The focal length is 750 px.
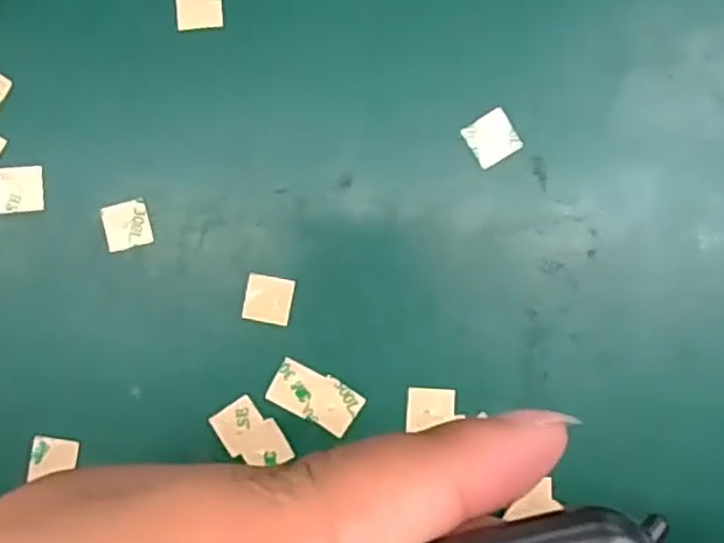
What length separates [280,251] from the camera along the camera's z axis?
247mm

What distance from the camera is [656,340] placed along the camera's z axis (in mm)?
254

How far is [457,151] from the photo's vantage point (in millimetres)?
251

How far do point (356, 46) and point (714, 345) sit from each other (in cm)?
15.2

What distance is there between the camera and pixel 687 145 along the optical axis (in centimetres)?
25.5

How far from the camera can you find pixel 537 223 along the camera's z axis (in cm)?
25.2

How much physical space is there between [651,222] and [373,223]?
0.296 ft

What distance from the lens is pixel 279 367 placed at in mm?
247

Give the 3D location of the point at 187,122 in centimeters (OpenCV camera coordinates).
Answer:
(-5.9, -5.1, 24.6)

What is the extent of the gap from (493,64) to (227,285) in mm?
115

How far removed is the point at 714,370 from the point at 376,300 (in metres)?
0.111

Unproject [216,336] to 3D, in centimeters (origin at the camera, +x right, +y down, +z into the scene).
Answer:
(-4.9, 2.2, 24.5)

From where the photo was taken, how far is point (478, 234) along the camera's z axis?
25.1 centimetres

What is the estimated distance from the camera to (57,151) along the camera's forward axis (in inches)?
9.54

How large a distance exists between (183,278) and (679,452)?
0.557ft

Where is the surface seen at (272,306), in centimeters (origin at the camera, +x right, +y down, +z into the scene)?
(-3.0, 1.1, 24.7)

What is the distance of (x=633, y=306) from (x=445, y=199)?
7.0 centimetres

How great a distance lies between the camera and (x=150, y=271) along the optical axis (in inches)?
9.65
